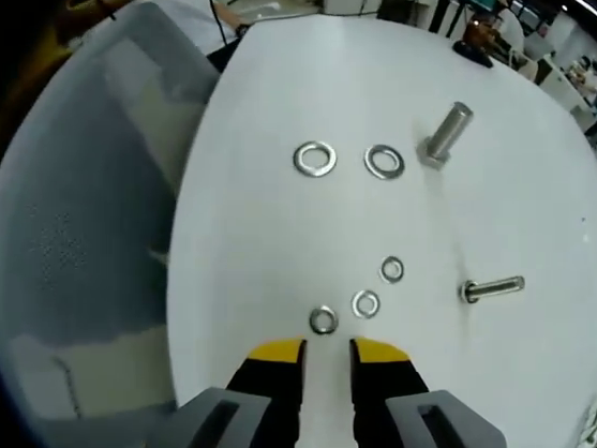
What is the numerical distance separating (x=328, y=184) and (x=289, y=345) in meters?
0.121

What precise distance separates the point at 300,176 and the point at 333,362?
13.8 centimetres

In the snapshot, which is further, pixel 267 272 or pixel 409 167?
pixel 409 167

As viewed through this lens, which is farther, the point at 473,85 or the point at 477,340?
the point at 473,85

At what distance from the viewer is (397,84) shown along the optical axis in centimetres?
22.2

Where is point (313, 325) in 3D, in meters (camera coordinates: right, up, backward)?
(0.009, -0.065, -0.137)

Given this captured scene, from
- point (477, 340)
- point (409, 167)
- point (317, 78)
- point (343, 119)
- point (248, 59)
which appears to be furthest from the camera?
point (248, 59)

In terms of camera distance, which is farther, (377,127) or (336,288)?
(377,127)

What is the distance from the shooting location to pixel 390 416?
0.139 ft

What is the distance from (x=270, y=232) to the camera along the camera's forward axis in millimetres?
162

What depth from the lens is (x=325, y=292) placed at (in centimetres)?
14.4

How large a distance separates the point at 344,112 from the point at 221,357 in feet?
0.772

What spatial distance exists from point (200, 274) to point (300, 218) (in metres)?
0.085

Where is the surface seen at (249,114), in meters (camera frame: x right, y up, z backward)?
(-0.051, 0.111, -0.208)

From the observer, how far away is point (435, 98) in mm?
213

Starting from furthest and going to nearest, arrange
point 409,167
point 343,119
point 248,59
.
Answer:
point 248,59
point 343,119
point 409,167

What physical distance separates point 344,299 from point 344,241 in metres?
0.040

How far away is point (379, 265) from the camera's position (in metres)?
0.148

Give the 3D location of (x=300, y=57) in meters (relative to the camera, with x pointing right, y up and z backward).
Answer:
(-0.003, 0.227, -0.249)

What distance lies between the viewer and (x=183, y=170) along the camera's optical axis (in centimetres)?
19.2

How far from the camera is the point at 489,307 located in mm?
127

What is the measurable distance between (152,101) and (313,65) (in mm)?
193

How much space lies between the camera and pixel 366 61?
0.794 feet
